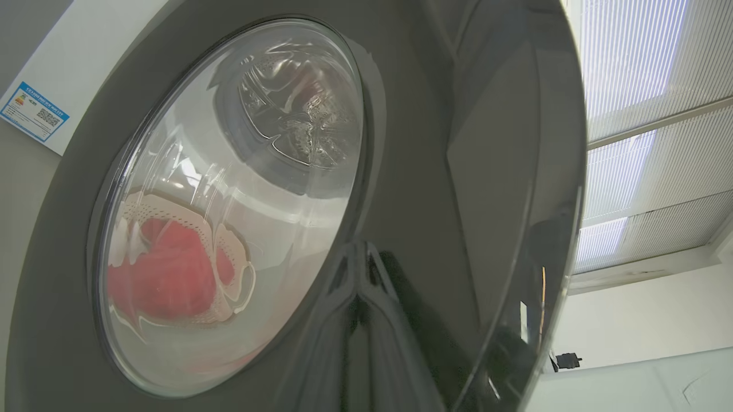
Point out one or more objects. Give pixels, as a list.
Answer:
- blue sticker (34,111)

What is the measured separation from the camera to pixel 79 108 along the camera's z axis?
1.292 feet
